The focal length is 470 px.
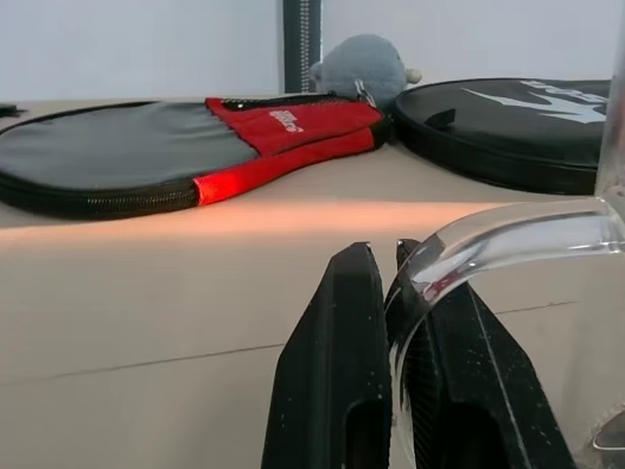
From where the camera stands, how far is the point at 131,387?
154 millimetres

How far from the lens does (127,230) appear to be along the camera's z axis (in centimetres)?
24.3

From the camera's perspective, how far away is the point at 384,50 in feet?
1.32

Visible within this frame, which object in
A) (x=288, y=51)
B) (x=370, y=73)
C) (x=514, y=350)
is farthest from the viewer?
(x=288, y=51)

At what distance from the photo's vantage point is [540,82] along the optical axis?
18.37 inches

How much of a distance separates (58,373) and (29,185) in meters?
0.13

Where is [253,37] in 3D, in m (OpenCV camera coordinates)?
(-0.085, -0.287, 0.683)

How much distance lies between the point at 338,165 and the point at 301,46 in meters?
0.43

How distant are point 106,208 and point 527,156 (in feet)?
0.81

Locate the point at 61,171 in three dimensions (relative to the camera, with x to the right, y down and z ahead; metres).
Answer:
(-0.139, -0.035, 0.268)

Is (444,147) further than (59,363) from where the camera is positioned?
Yes

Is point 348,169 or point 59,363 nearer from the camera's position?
point 59,363

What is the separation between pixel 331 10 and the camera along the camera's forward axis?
0.68 m

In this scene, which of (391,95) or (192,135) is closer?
(192,135)

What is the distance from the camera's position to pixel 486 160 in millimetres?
297

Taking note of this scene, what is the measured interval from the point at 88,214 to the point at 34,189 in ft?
0.10

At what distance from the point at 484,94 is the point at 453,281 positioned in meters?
0.39

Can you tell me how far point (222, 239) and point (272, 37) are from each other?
53.9 cm

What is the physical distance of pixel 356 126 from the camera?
342 millimetres

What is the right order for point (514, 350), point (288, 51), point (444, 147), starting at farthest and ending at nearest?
point (288, 51) → point (444, 147) → point (514, 350)

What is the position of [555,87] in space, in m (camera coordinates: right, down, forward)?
(0.242, -0.147, 0.451)

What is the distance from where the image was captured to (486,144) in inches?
11.92

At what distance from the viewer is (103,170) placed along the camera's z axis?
270 millimetres
